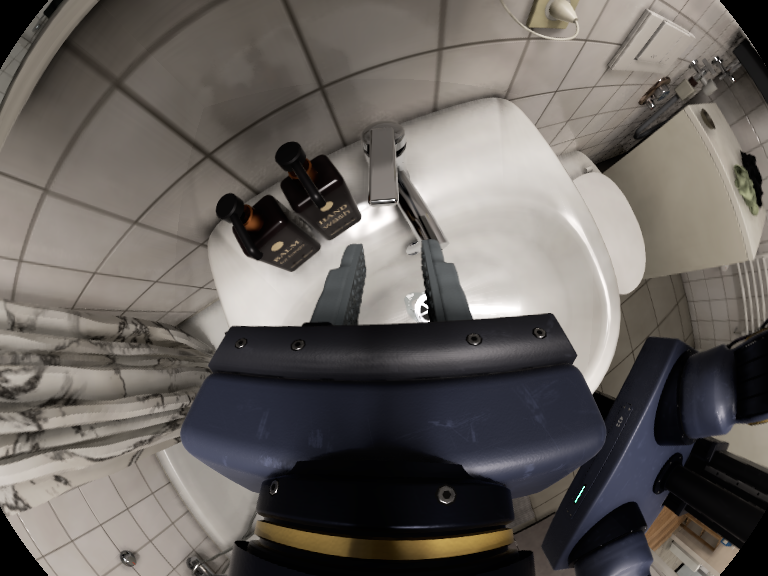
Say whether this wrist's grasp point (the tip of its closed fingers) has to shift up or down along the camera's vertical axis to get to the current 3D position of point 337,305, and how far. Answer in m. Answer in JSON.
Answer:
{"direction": "down", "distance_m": 0.027}

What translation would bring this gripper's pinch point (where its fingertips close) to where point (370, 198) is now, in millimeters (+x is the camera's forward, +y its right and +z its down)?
(35, -16, -49)

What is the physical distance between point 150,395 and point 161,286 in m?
0.239

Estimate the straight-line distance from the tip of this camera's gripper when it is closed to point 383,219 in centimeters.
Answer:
19.2

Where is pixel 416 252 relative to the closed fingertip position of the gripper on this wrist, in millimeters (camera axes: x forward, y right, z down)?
(215, 41, -31)

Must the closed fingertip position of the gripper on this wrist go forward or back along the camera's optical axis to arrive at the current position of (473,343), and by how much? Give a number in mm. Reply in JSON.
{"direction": "back", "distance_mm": 94}

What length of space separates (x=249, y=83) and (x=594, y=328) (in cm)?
54.4

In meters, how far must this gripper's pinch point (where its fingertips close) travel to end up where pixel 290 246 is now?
0.160

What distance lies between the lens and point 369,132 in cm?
23.8

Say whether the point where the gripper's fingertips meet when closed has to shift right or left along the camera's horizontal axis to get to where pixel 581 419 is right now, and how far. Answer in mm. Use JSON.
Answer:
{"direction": "right", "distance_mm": 39}

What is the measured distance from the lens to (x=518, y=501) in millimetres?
1021

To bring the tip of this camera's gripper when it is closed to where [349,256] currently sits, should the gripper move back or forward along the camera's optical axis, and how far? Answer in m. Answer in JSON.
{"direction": "back", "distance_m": 0.019}

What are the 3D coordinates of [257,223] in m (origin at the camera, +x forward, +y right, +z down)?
(0.224, -0.118, -0.060)

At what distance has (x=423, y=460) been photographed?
0.144ft

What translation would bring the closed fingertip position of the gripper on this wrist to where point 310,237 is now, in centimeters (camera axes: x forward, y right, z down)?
(13.9, -9.2, -4.0)

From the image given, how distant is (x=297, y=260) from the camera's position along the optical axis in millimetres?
320

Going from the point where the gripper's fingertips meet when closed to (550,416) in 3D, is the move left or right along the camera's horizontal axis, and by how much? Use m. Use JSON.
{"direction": "right", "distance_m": 0.031}

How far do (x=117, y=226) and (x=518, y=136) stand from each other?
603 mm

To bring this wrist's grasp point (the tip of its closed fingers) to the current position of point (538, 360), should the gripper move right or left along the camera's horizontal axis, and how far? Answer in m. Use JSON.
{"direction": "right", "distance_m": 0.035}

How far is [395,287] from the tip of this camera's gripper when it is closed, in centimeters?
28.2
